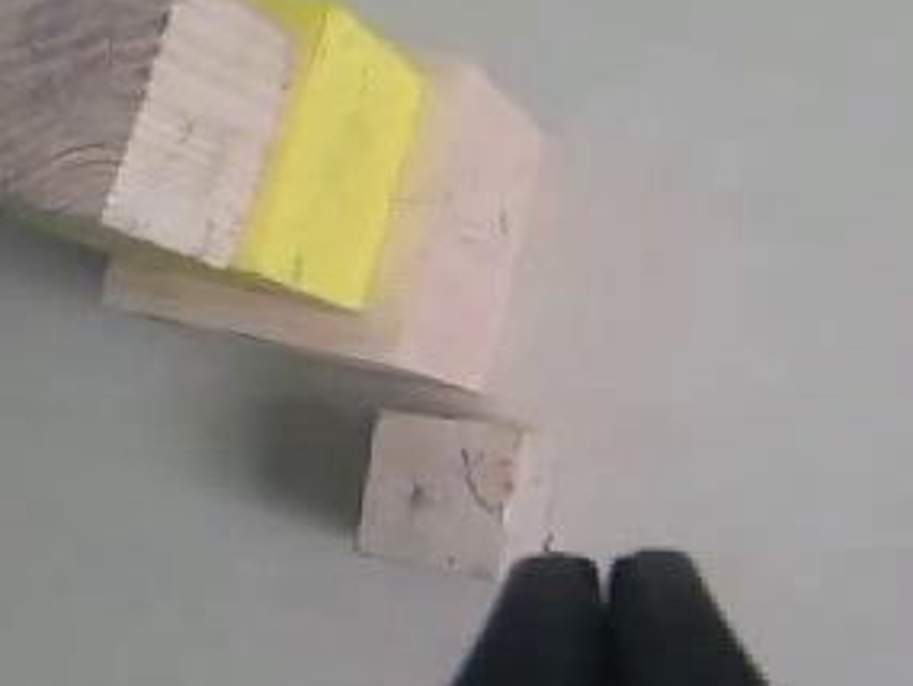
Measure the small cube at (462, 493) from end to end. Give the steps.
Physical size ≈ 5.1 cm
Opposite edges: (366, 480), (553, 507)
Size in pixels = √((553 - 366)² + (507 - 480)²) = 189 px
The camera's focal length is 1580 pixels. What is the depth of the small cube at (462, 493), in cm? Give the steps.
Depth = focal length · physical size / size in pixels = 1580 · 5.1 / 189 = 42.6 cm
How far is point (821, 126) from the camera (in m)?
0.441
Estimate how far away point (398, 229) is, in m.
0.388
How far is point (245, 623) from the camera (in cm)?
45.7
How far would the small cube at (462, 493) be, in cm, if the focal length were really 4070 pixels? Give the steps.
Depth = focal length · physical size / size in pixels = 4070 · 5.1 / 189 = 109.8 cm
